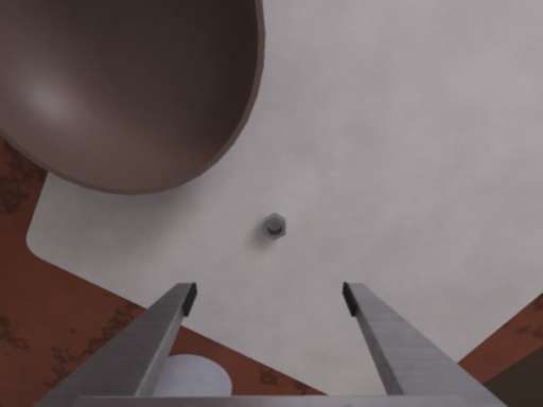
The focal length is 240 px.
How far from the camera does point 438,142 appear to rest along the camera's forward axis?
0.529 ft

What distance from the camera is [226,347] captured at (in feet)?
0.727

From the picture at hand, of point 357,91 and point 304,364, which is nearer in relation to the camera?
point 357,91

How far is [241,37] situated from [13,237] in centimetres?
22.4

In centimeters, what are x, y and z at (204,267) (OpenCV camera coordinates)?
(-5.4, 5.1, 19.4)

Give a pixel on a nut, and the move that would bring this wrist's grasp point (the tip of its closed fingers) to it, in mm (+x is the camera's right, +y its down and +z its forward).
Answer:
[274, 232], offset (3, -16, 71)

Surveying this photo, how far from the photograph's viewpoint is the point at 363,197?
17.4 centimetres

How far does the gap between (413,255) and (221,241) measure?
0.149 m

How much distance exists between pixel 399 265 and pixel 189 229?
0.165 m

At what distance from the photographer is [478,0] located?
0.448 feet

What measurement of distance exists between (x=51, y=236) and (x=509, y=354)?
403mm

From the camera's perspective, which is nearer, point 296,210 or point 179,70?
point 179,70

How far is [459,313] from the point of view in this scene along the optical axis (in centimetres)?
20.6

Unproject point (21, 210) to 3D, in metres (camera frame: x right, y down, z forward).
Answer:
(-0.185, 0.005, 0.180)

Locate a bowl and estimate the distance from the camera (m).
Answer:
(128, 87), 0.149 m

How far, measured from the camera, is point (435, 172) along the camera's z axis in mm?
168

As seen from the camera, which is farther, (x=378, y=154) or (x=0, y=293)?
(x=0, y=293)

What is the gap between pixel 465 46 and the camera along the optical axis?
0.144 m

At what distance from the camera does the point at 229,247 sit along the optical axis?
7.39 inches
